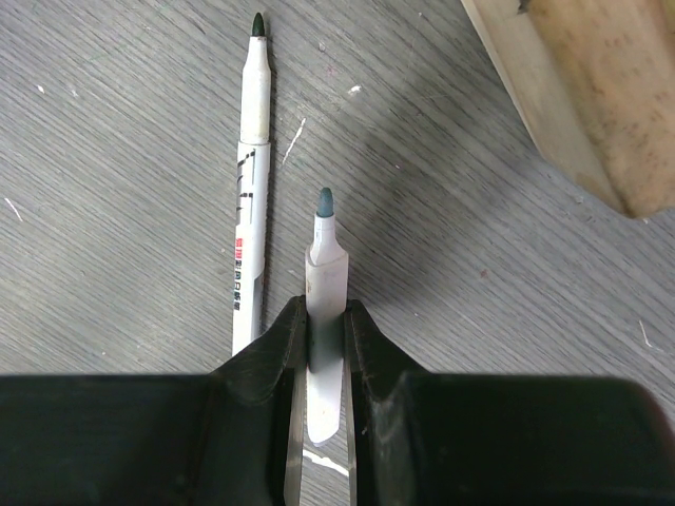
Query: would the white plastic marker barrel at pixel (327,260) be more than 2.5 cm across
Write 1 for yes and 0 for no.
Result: 0
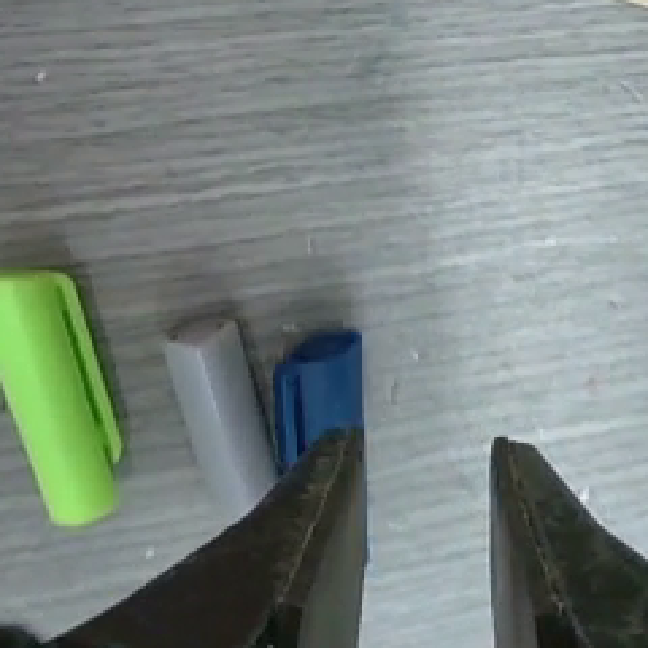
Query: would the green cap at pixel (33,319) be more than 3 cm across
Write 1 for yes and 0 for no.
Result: 0
